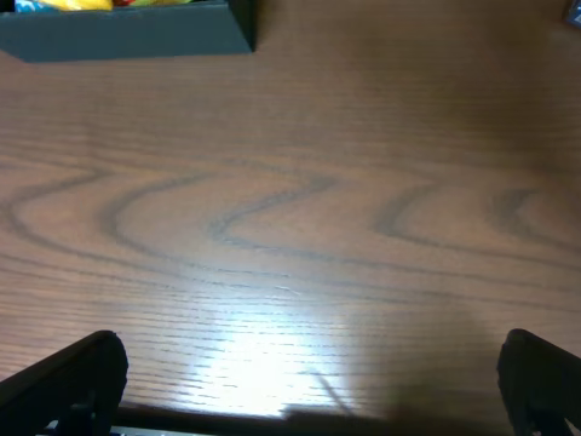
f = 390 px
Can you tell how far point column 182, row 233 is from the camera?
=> Approximately 33.5 centimeters
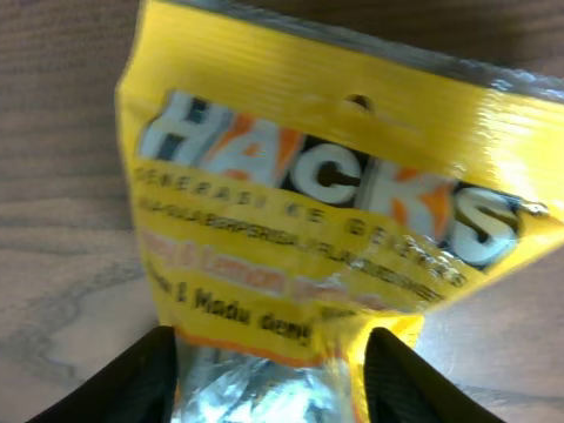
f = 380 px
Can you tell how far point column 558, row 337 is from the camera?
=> Approximately 12.7 centimeters
